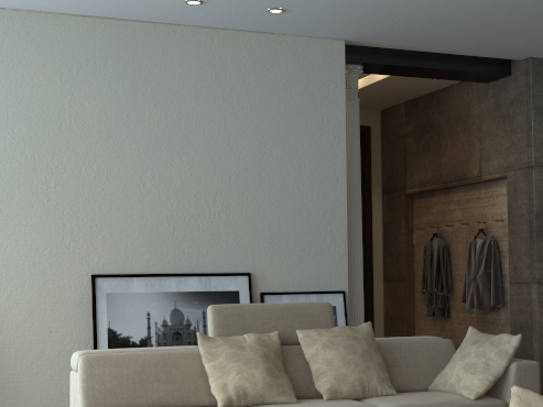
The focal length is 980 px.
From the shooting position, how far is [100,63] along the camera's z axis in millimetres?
7134

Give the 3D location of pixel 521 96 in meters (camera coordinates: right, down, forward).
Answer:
(2.22, -0.95, 8.55)

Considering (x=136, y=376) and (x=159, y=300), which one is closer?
(x=136, y=376)

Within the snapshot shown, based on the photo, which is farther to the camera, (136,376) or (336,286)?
(336,286)

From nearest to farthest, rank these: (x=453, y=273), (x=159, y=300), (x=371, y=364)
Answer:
1. (x=371, y=364)
2. (x=159, y=300)
3. (x=453, y=273)

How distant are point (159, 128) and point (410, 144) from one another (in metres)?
3.99

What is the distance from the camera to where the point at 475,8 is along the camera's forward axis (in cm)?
689

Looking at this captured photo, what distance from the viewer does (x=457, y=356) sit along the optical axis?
5.88 meters

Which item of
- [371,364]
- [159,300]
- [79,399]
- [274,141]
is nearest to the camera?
[79,399]

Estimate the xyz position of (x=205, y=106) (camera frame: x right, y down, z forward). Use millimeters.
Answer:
(-492, -731, 7382)

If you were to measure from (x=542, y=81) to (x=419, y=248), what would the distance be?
8.72 feet

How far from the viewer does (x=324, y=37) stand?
776 centimetres

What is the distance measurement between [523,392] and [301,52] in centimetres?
536

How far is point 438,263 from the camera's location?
9920mm

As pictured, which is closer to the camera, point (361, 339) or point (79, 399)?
point (79, 399)

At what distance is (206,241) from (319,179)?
1043 millimetres

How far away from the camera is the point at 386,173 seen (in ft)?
36.2

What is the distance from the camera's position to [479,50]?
8174mm

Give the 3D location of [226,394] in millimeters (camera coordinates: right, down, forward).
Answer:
(-244, 1040, 5328)

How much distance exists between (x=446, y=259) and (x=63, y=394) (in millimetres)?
4417

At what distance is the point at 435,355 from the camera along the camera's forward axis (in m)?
6.08

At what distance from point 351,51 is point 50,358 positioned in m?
3.47

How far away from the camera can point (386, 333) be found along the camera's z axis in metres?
10.9
